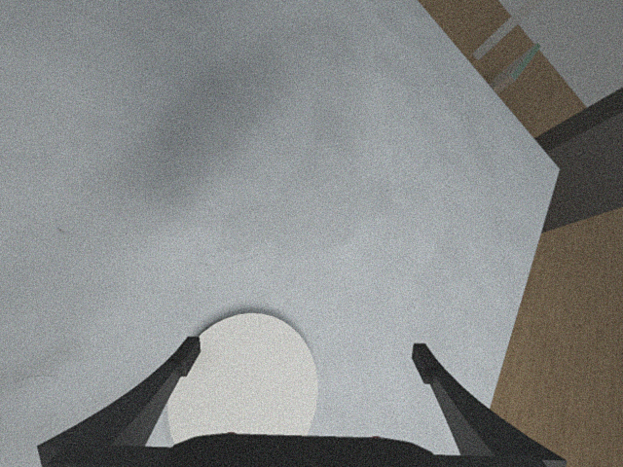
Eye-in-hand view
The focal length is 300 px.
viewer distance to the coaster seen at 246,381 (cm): 19.3
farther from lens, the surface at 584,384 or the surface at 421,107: surface at 584,384
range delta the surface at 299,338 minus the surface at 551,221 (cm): -88.1
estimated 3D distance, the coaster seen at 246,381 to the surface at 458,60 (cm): 60.7
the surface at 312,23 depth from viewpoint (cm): 37.3
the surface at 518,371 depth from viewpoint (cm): 131.9
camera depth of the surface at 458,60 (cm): 53.0
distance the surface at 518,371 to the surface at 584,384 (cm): 51.6
